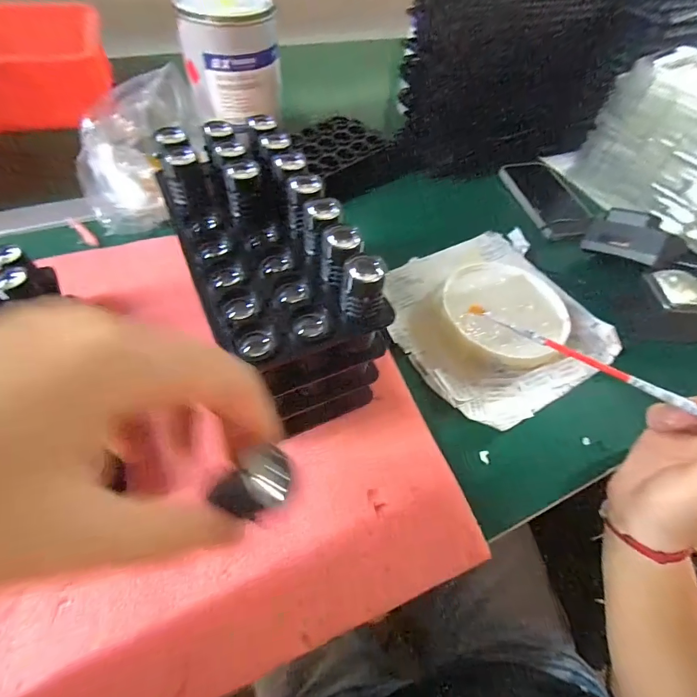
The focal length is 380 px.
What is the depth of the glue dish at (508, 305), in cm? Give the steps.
Edges: (445, 315), (569, 315)
Physical span ≈ 12.0 cm
Apparent span = 569 - 445 = 124 px
Depth = focal length * physical span / apparent span = 380 * 12.0 / 124 = 36.8 cm
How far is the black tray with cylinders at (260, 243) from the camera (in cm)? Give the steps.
Edges: (214, 121), (299, 359)
Physical span ≈ 16.0 cm
Apparent span = sqrt((299 - 214)^2 + (359 - 121)^2) = 253 px
Depth = focal length * physical span / apparent span = 380 * 16.0 / 253 = 24.0 cm
